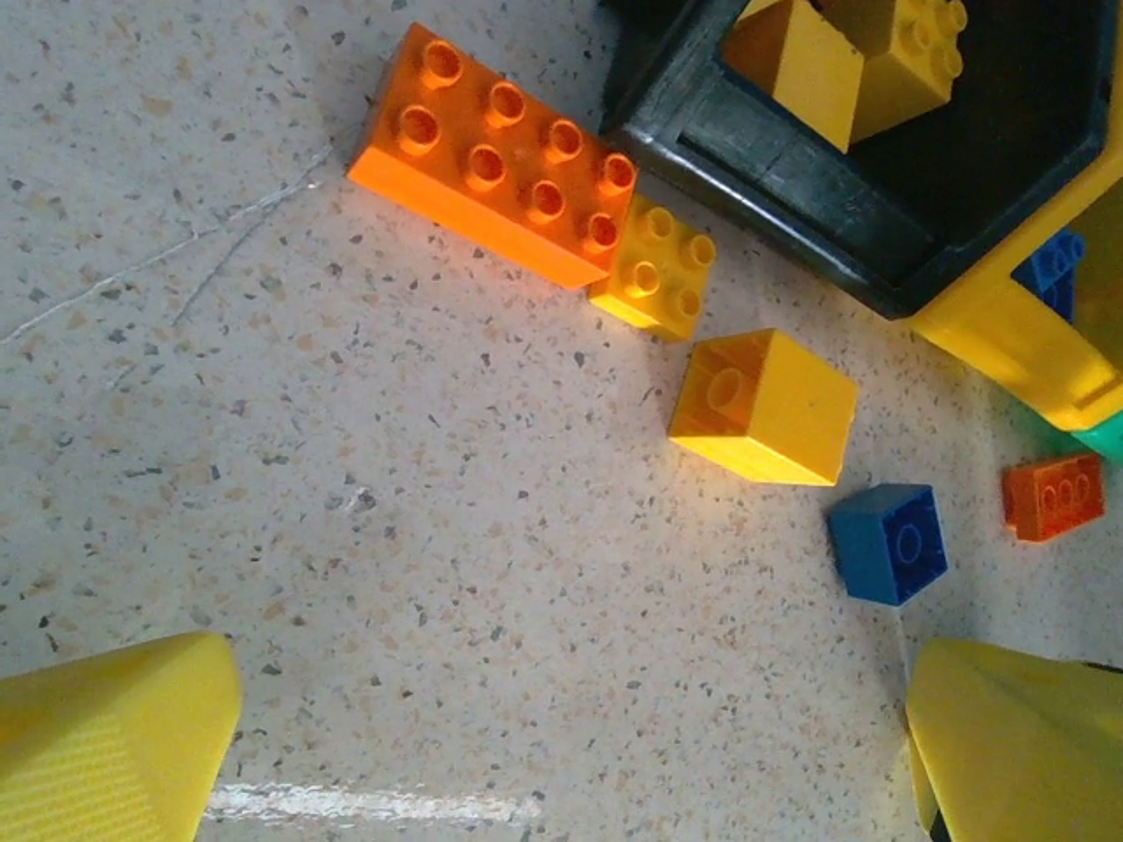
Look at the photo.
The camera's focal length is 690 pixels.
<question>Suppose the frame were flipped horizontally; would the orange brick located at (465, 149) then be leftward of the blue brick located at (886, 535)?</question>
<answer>No.</answer>
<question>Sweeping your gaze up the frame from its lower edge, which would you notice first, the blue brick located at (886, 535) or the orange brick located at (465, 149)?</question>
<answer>The blue brick.</answer>
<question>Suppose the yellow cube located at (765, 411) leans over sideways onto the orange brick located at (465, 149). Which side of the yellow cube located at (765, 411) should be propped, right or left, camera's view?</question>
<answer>Left.</answer>
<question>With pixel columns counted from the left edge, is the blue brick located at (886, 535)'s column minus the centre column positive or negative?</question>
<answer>Positive.</answer>
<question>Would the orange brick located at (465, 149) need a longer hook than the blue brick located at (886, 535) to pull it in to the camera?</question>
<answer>No.</answer>
